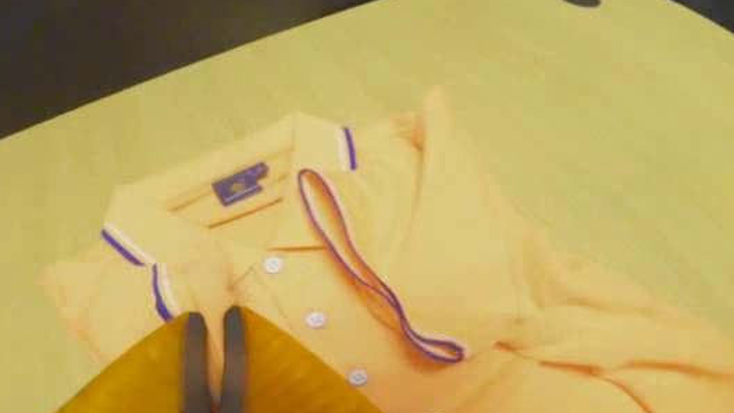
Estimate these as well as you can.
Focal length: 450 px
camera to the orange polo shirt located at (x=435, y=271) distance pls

Looks like 232 mm.

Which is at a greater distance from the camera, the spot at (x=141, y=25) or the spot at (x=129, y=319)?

The spot at (x=141, y=25), by depth.

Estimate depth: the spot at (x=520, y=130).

331 mm from the camera.

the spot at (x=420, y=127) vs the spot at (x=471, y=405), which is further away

The spot at (x=420, y=127) is the farther one.

